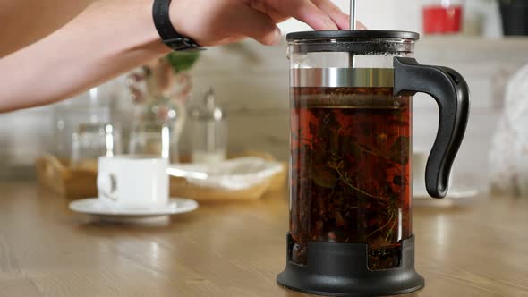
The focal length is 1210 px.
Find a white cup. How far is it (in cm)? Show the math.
Location: (132, 181)
Edge pixels: (97, 180), (167, 182)
Apparent size = sqrt((167 - 97)^2 + (182 - 180)^2) = 70 px
Real size ≈ 8.0 cm
Depth = focal length * real size / apparent size = 1210 * 8.0 / 70 = 138.3 cm
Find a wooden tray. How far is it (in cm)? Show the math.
Location: (179, 187)
Edge pixels: (38, 176), (283, 187)
Apparent size = sqrt((283 - 38)^2 + (187 - 176)^2) = 245 px
Real size ≈ 33.5 cm
Depth = focal length * real size / apparent size = 1210 * 33.5 / 245 = 165.4 cm
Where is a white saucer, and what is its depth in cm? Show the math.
Location: (132, 211)
Edge pixels: (70, 208), (197, 207)
Apparent size = sqrt((197 - 70)^2 + (208 - 207)^2) = 127 px
Real size ≈ 14.4 cm
Depth = focal length * real size / apparent size = 1210 * 14.4 / 127 = 137.2 cm
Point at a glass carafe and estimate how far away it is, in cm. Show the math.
Location: (363, 140)
Edge pixels: (369, 268), (376, 32)
Apparent size = sqrt((376 - 369)^2 + (268 - 32)^2) = 236 px
Real size ≈ 19.3 cm
Depth = focal length * real size / apparent size = 1210 * 19.3 / 236 = 99.0 cm
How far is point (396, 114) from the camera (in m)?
0.994
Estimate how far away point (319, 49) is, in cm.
99.4
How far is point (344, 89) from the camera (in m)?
0.984
